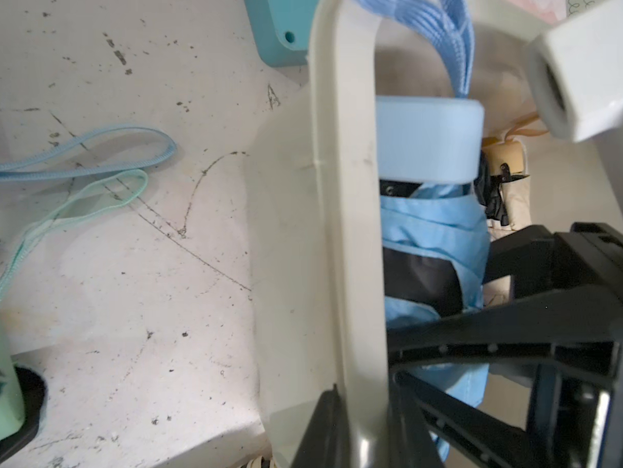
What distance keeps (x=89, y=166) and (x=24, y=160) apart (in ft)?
0.078

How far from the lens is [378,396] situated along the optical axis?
8.4cm

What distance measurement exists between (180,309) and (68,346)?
0.157 ft

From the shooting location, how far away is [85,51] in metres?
0.181

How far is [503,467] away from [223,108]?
0.678 feet

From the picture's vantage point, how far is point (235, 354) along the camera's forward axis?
0.221 m

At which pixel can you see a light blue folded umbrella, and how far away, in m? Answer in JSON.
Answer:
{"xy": [432, 234], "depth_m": 0.104}

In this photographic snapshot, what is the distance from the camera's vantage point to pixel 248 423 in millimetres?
226

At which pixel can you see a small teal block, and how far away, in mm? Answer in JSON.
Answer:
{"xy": [280, 11], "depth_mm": 192}

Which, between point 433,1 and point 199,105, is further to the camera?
point 199,105

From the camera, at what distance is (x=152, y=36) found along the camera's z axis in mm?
193

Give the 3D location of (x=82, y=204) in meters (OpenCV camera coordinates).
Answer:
(-0.106, -0.014, 0.184)

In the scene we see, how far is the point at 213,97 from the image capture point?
0.682 feet

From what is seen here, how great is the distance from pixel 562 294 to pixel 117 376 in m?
0.202

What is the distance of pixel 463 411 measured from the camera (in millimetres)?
114

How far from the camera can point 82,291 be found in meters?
0.186

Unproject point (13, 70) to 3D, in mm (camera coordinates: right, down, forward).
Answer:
(-128, -68, 171)

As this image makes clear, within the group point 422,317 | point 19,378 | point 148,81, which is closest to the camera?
point 422,317

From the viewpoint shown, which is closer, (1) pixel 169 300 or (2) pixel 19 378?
(2) pixel 19 378
